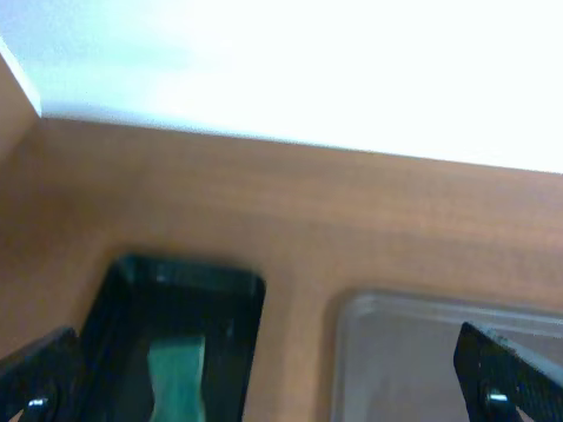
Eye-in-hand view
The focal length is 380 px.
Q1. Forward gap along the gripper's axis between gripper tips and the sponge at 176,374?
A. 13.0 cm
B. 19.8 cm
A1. B

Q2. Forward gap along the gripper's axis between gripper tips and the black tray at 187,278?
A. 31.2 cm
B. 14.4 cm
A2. A

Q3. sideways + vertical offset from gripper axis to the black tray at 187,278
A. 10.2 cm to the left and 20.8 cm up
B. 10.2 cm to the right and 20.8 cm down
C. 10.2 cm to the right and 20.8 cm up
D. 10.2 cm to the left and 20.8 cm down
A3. D

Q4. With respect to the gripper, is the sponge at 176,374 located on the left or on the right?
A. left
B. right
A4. A

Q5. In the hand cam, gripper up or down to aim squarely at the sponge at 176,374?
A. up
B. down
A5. B

